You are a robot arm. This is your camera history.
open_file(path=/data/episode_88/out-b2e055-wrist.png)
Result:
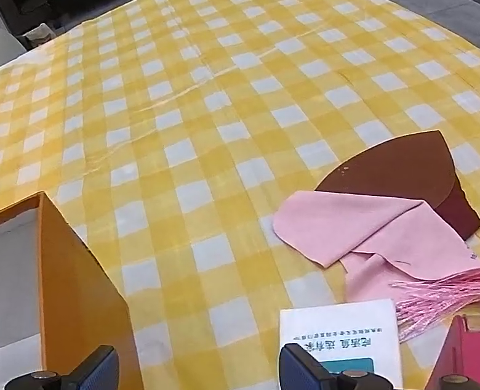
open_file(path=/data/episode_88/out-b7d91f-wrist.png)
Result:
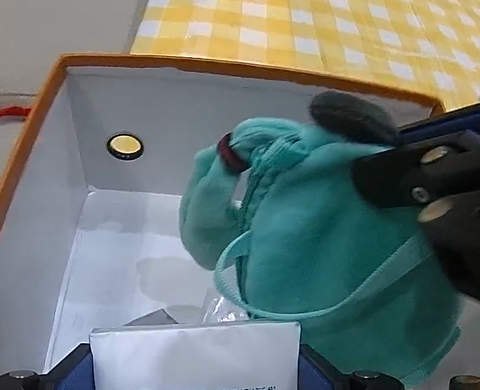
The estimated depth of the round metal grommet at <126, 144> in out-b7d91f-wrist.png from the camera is 278 mm.
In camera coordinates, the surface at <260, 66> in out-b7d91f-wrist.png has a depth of 234 mm.
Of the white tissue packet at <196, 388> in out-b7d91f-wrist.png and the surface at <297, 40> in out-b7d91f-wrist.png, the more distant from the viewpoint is the surface at <297, 40> in out-b7d91f-wrist.png.
